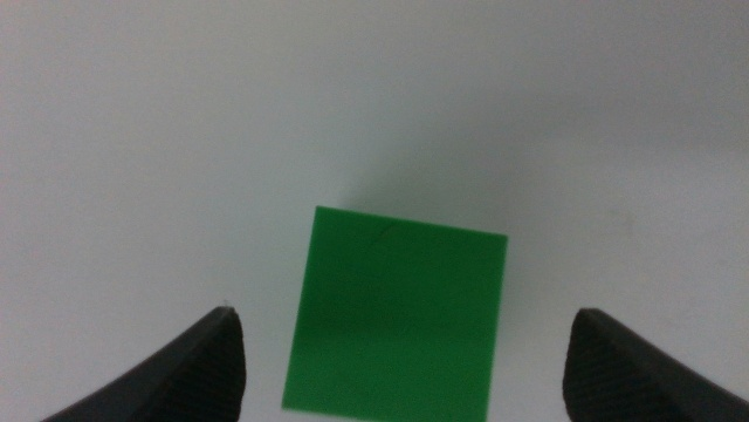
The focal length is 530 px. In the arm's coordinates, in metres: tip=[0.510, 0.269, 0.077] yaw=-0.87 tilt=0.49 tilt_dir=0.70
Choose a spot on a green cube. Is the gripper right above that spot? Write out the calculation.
Green cube: at (393, 346)
Where the gripper would land: (400, 343)
Offset right in the image ≈ -0.001 m
Offset up in the image ≈ -0.002 m
Image right, in the arm's axes = (cos(yaw), sin(yaw)) = (cos(-0.87), sin(-0.87)) = (0.645, -0.764)
Image up, in the arm's axes = (-sin(yaw), cos(yaw)) = (0.764, 0.645)
Move = offset right × image right + offset up × image up = -0.001 × (0.645, -0.764) + (-0.002) × (0.764, 0.645) = (-0.002, -0.001) m
New position = tip + move = (0.510, 0.269) + (-0.002, -0.001) = (0.508, 0.268) m
Length of the move = √((-0.002)² + (-0.001)²) = 0.002 m
Lined up (within 0.02 m)? 0.002 < 0.02, so yes
